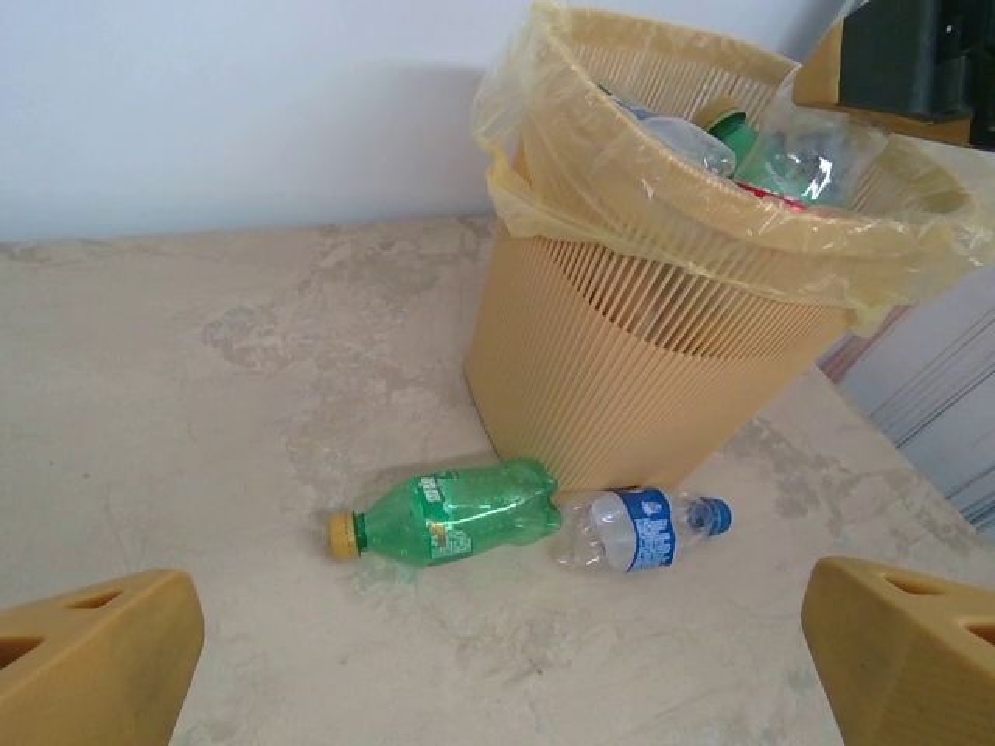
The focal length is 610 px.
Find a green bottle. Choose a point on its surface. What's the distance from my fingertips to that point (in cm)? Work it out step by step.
Where the fingertips would meet: pixel (496, 590), depth ≈ 9.4 cm
Green bottle: pixel (446, 516), depth ≈ 40.4 cm
Ahead = object depth - fingertip depth = 40.4 - 9.4 = 31.0 cm
Right of the fingertips ≈ -3.0 cm
Down from the fingertips ≈ 6.4 cm
Straight-line distance = sqrt(ahead^2 + right^2 + down^2) = sqrt(31.0^2 + (-3.0)^2 + 6.4^2) = 31.8 cm
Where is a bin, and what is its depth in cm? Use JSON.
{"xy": [658, 299], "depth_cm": 32.3}
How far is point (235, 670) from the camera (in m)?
0.356
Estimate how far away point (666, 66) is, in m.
0.463
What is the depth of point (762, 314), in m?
0.325
